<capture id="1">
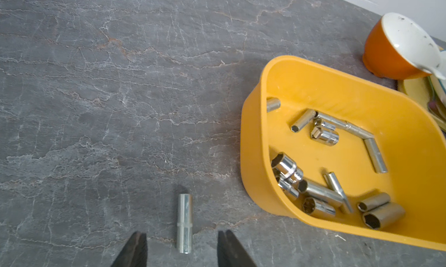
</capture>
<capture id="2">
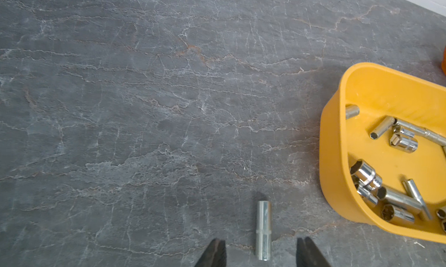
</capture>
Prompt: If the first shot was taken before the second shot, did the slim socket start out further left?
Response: Yes.

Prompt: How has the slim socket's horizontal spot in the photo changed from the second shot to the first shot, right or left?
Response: Left.

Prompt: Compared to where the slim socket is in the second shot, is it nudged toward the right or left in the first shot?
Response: Left.

